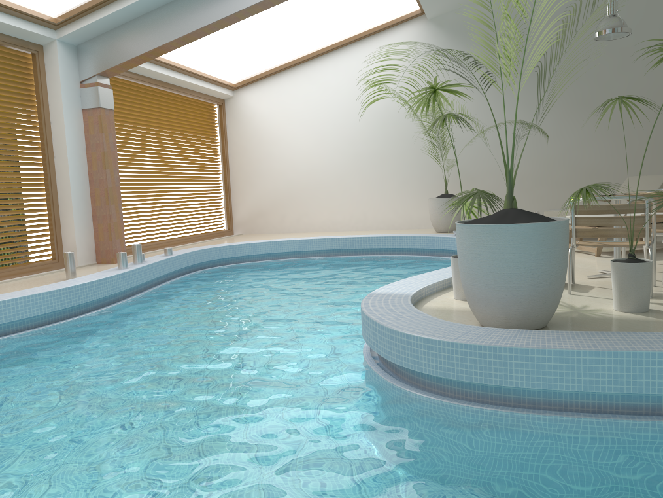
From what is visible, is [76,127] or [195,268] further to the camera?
[195,268]

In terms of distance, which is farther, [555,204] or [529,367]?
[555,204]

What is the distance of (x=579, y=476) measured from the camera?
2.23m

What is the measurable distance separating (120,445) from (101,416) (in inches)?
17.8

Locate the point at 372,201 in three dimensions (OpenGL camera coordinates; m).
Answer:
(0.86, 1.00, -12.19)

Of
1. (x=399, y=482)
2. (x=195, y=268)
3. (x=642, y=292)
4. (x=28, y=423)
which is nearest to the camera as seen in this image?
(x=399, y=482)

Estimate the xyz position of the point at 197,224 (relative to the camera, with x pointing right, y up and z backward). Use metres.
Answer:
(-2.79, 0.52, -12.08)

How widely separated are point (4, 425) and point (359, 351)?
86.7 inches

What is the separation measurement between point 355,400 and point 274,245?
6918 millimetres

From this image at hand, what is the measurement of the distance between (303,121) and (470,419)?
10.3m

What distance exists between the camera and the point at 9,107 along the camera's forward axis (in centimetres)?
748

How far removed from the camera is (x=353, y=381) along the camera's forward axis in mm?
3466

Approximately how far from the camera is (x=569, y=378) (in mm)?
2754

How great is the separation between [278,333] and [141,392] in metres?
1.47

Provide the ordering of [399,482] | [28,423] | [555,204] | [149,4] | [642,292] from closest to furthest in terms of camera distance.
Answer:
1. [399,482]
2. [28,423]
3. [642,292]
4. [149,4]
5. [555,204]

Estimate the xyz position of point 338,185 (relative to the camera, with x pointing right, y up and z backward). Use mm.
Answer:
(146, 1351, -12355)

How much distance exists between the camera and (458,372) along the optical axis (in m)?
2.99

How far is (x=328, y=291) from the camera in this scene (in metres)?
6.60

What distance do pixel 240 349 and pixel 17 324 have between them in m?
2.41

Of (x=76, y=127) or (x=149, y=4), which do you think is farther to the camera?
(x=76, y=127)

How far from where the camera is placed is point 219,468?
2441mm

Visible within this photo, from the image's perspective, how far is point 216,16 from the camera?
7.43m

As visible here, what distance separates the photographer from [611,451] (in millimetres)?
2416
